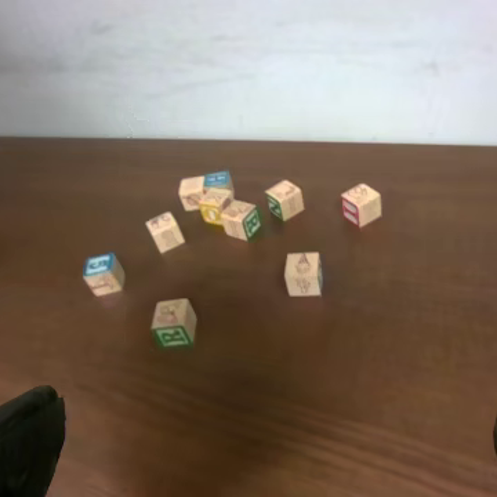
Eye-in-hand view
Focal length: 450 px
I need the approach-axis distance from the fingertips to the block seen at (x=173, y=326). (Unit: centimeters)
25.6 cm
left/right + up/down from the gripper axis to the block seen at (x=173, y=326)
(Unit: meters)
left 0.093 m / down 0.155 m
